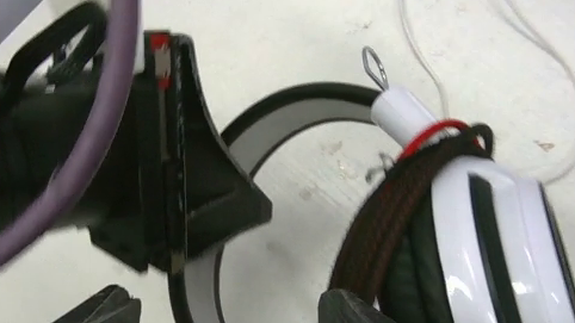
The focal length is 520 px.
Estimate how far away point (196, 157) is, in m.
0.238
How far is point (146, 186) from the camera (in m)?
0.203
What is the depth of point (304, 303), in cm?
36.7
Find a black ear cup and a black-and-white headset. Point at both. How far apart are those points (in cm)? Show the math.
Black ear cup: pixel (413, 294), depth ≈ 16.2 cm
Black-and-white headset: pixel (483, 293), depth ≈ 14.9 cm
Difference in the image plane ≈ 1.6 cm
Depth difference = 16.2 - 14.9 = 1.3 cm
Straight-line distance = √(difference in the image plane² + depth difference²) = √(1.6² + 1.3²) = 2.1 cm
